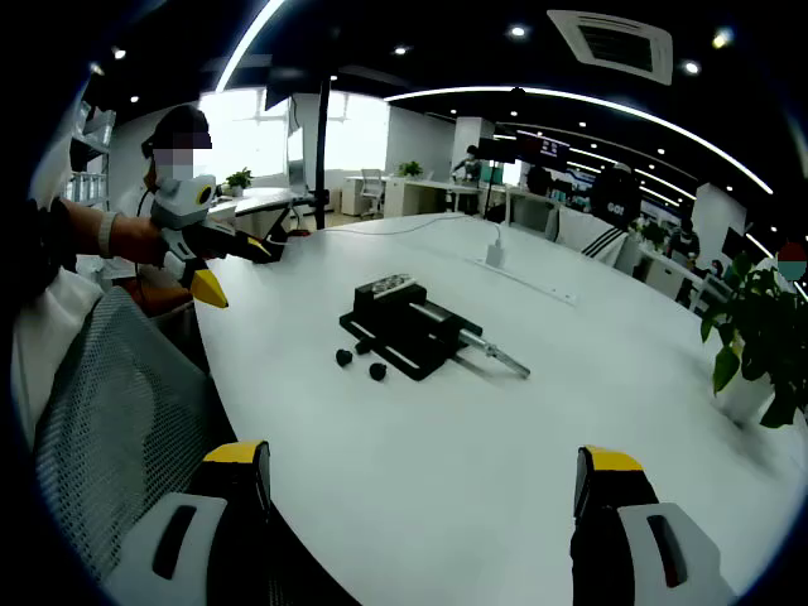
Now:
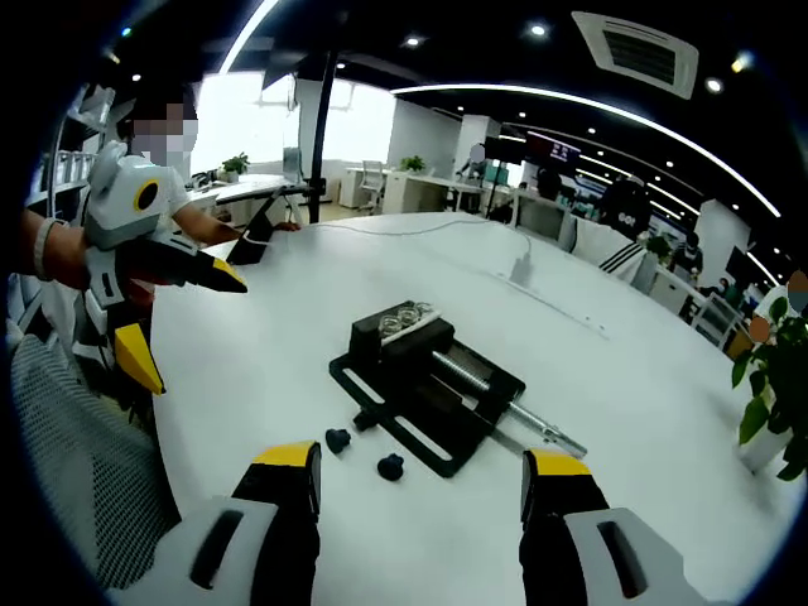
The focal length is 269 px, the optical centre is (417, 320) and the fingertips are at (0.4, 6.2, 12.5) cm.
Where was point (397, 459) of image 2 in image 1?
[382, 365]
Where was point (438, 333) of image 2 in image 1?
[413, 292]
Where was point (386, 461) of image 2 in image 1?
[375, 366]
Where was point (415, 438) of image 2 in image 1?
[396, 356]
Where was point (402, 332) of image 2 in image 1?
[388, 291]
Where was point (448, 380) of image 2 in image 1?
[421, 321]
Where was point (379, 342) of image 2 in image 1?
[372, 297]
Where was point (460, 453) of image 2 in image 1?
[426, 366]
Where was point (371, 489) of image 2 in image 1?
[364, 386]
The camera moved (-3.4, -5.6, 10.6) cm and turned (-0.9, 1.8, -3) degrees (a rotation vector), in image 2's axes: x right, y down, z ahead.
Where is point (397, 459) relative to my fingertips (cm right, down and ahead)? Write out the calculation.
Match in image 1: (382, 365)
Lens distortion: too large to triangulate
Depth by eye: about 16.8 cm
Right of the camera: about -1.4 cm
Down from the camera: about 9.6 cm
From the fingertips = (right, down, depth) - fingertips = (-1.4, 9.6, 16.8) - (0.4, 6.2, 12.5) = (-1.8, 3.4, 4.3) cm
Between the fingers? no
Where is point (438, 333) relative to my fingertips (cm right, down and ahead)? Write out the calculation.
Match in image 1: (413, 292)
Lens distortion: small
Corrected for the turn = (413, 292) rotated by (0.9, -1.8, 3) degrees = (406, 287)
Shift in y = 287 - 333 = -46 px
Pixels from centre = 287 - 320 = -33 px
Depth = (focal length * move down - pixels from centre * move ahead) / shift = (269 * (-5.6) - (-33) * 10.6) / (-46) = (-1506.4 - (-349.8)) / (-46) = -1156.6 / (-46) = 25.1 cm
Right of the camera = (x - centre x) * depth / focal length = (438 - 417) * 25.1 / 269 = 2.0 cm
Down from the camera = (y - centre y) * depth / focal length = (333 - 320) * 25.1 / 269 = 1.2 cm
From the fingertips = (right, down, depth) - fingertips = (2.0, 1.2, 25.1) - (0.4, 6.2, 12.5) = (1.6, -5.0, 12.6) cm
Between the fingers? no
